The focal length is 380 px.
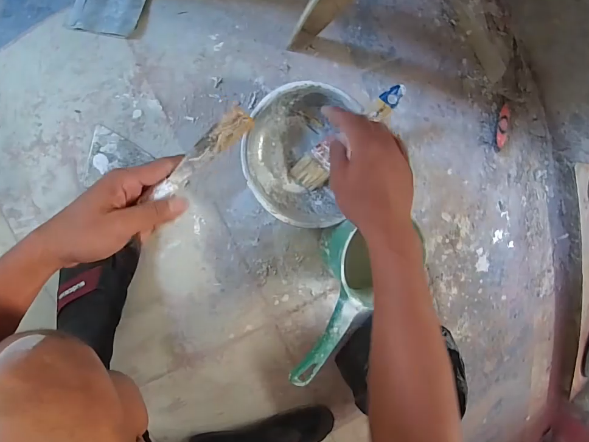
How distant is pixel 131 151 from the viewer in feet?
1.618

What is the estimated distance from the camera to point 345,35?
55.9 centimetres

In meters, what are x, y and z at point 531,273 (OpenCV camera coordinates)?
(0.602, 0.123, 0.791)

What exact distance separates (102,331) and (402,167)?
0.444m

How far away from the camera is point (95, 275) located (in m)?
0.461

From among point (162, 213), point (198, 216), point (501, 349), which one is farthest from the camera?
point (501, 349)

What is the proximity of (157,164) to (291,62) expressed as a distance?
320 millimetres

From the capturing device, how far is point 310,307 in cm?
61.9

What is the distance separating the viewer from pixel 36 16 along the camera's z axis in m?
0.410

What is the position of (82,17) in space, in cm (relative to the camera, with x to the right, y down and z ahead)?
(-29.5, -30.8, 42.7)

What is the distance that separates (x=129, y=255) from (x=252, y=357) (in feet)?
0.882

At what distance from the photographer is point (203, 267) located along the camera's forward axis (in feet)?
1.816

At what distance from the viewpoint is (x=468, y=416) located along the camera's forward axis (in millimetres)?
820

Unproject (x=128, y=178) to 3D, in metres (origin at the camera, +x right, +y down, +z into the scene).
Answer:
(-0.144, -0.038, 0.302)

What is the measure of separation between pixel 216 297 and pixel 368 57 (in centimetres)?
46.6

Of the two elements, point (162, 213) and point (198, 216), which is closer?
point (162, 213)

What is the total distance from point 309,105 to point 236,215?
7.81 inches

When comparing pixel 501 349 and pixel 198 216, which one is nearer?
pixel 198 216

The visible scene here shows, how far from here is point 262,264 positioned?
1.904ft

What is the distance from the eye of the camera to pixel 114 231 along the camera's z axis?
286mm

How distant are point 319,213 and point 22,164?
461mm

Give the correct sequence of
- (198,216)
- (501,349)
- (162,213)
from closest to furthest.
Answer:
(162,213) < (198,216) < (501,349)

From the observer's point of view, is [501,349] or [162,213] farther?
[501,349]
